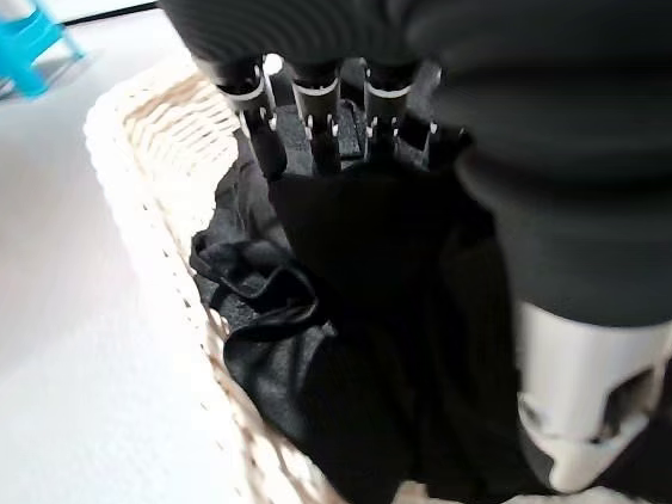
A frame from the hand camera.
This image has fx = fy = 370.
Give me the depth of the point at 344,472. about 11.7 cm
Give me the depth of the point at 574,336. about 7.2 cm
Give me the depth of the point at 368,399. about 12.2 cm
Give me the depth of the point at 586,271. about 6.3 cm
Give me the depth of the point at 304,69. about 12.7 cm
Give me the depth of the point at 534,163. about 5.8 cm
